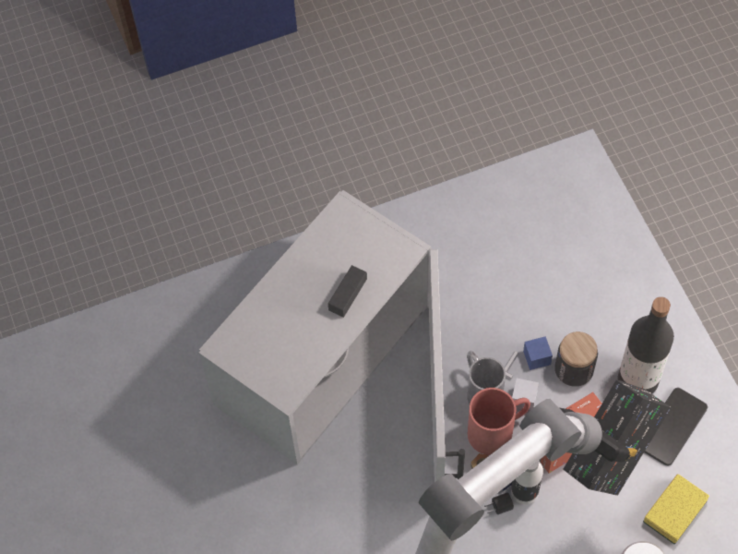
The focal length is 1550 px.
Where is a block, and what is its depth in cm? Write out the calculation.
Position in the image: (347, 291)
Edges: (334, 313), (360, 269)
Apparent size = √((360 − 334)² + (313 − 269)²) = 51 px
True size ≈ 9.1 cm
Distance from the camera = focal length × true size / apparent size = 1550 × 9.1 / 51 = 276.6 cm
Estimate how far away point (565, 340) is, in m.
2.79
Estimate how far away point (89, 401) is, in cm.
286.0
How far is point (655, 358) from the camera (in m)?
2.69
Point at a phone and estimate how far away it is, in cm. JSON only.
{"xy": [676, 426], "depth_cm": 279.9}
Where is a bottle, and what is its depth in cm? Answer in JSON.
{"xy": [528, 485], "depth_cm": 265.9}
